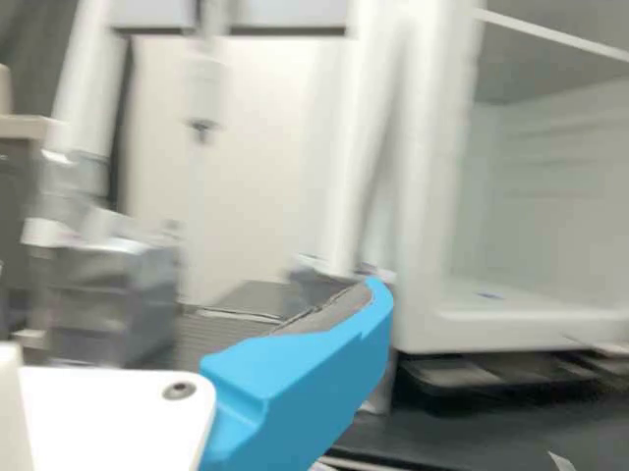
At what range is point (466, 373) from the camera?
395 millimetres

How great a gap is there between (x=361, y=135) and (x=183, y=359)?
283 millimetres

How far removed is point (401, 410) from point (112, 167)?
1134 millimetres

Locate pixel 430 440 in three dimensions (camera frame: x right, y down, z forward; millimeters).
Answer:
(83, 151, 318)

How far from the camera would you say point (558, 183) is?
59.0cm

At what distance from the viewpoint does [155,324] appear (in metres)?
0.444

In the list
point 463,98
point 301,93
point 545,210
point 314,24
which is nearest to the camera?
point 463,98

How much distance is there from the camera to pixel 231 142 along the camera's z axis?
122.7 cm

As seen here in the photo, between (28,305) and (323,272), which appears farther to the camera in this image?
(28,305)

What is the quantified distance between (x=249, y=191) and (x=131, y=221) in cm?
74.3

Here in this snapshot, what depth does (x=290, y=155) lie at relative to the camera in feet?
3.937

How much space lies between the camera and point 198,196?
1.255 feet

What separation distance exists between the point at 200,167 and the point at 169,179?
0.953 meters

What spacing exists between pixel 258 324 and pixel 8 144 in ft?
1.110

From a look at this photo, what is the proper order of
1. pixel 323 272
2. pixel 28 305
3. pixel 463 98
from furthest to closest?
pixel 28 305, pixel 463 98, pixel 323 272

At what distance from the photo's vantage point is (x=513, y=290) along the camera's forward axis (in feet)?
1.825

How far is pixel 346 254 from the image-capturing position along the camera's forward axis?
34.6cm

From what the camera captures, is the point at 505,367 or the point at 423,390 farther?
the point at 505,367

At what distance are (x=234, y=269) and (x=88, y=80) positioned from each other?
874 millimetres

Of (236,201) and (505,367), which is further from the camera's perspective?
(236,201)

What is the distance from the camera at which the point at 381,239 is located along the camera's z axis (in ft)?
1.376

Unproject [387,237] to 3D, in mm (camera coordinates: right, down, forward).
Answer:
(66, 3, 410)

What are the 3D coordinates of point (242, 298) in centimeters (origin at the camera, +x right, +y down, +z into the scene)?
(-12.7, 10.6, 71.2)
